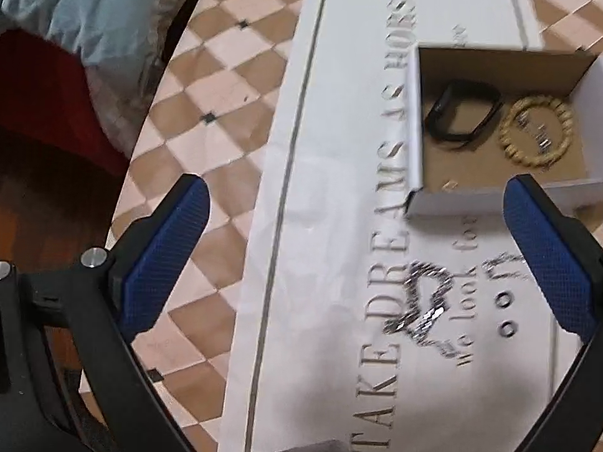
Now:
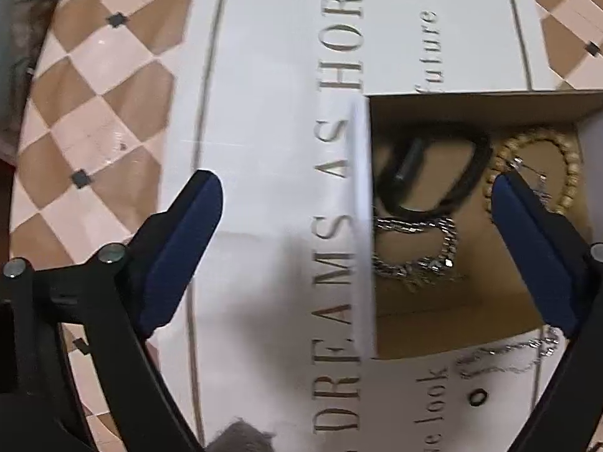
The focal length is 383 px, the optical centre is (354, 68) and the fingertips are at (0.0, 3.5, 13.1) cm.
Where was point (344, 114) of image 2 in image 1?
[402, 82]
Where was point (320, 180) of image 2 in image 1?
[385, 121]
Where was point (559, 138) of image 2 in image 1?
[555, 102]
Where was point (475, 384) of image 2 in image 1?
[501, 287]
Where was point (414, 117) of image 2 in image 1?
[449, 76]
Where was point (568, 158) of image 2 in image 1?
[562, 118]
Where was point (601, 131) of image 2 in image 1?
[585, 94]
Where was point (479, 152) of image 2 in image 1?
[495, 107]
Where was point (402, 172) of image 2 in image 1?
[440, 104]
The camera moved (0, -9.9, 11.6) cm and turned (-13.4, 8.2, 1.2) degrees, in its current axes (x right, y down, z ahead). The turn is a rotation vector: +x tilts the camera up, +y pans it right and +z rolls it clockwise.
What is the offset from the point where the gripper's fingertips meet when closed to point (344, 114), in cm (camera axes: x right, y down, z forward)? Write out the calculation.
Match in image 1: (402, 82)
Lens distortion: small
With the camera's turn undone = (402, 82) rotated by (13.4, -8.2, -1.2) degrees = (346, -9)
Shift in y = -9 - 114 = -123 px
Pixels from centre = -9 - 68 = -77 px
Depth = (focal length · move down - pixels from centre · move ahead) / shift = (383 · (-9.9) - (-77) · 11.6) / (-123) = (-3791.7 - (-893.2)) / (-123) = -2898.5 / (-123) = 23.6 cm
Right of the camera = (x - centre x) · depth / focal length = (344 - 354) · 23.6 / 383 = -0.6 cm
Down from the camera = (y - centre y) · depth / focal length = (114 - 68) · 23.6 / 383 = 2.8 cm
Offset = (right, down, depth) - fingertips = (-0.6, 2.8, 23.6) - (0.0, 3.5, 13.1) = (-0.6, -0.7, 10.5) cm
Is that point where the fingertips would close? no
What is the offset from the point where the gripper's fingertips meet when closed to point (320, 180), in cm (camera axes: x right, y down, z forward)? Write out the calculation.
Match in image 1: (385, 121)
Lens distortion: small
With the camera's turn undone = (385, 121) rotated by (13.4, -8.2, -1.2) degrees = (330, 31)
Shift in y = 31 - 180 = -149 px
Pixels from centre = 31 - 68 = -37 px
Depth = (focal length · move down - pixels from centre · move ahead) / shift = (383 · (-9.9) - (-37) · 11.6) / (-149) = (-3791.7 - (-429.2)) / (-149) = -3362.5 / (-149) = 22.6 cm
Right of the camera ≈ -2.1 cm
Down from the camera ≈ 6.8 cm
Offset = (right, down, depth) - fingertips = (-2.1, 6.8, 22.6) - (0.0, 3.5, 13.1) = (-2.1, 3.3, 9.5) cm
Is that point where the fingertips would close? no
